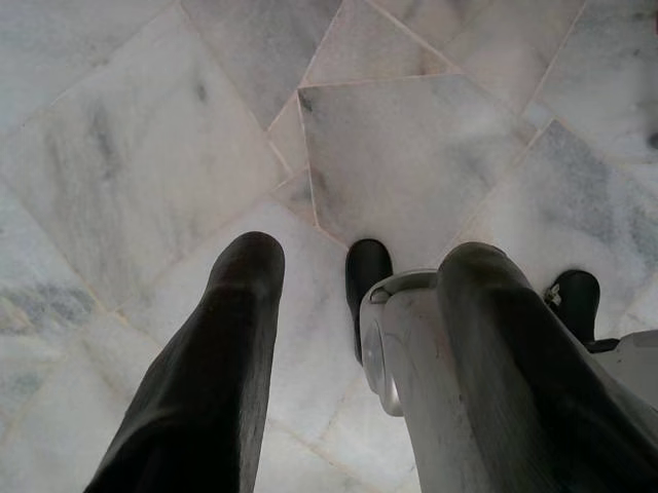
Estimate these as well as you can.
(1) distance from camera to the surface at [262, 107]?
Solution: Roughly 62.9 cm.
(2) How far is the surface at [390, 99] from where the picture was taken?
Solution: 62.4 cm.
(3) What distance separates the surface at [353, 293] from the camera?
Solution: It's roughly 62.3 cm from the lens.
(4) The marble floor located at [155, 133] — depth?
Solution: Estimated at 63.7 cm.
(5) Please give distance of the surface at [238, 131] from the marble floor located at [155, 133].
Solution: Best guess: 12.8 cm.
(6) the depth at the surface at [121, 369]?
Solution: I'd estimate 65.6 cm.
